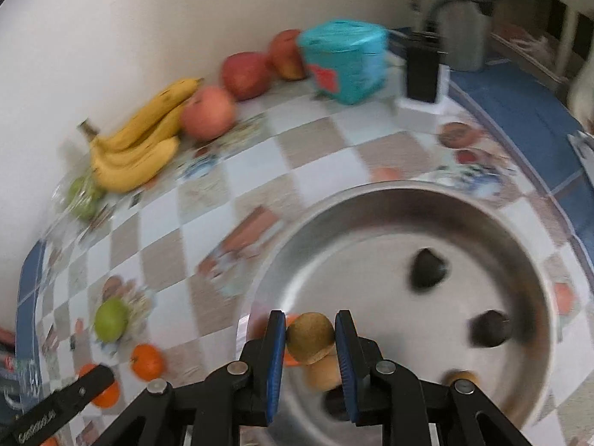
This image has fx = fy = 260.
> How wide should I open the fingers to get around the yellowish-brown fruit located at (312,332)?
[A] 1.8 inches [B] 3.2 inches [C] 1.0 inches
[C] 1.0 inches
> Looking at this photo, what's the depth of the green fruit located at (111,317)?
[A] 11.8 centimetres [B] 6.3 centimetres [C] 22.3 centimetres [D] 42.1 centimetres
[C] 22.3 centimetres
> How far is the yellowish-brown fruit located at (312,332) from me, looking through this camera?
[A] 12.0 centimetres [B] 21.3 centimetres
[A] 12.0 centimetres
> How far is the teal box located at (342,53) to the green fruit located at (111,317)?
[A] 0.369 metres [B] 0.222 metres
[A] 0.369 metres
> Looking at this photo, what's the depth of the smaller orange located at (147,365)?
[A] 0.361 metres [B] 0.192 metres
[B] 0.192 metres
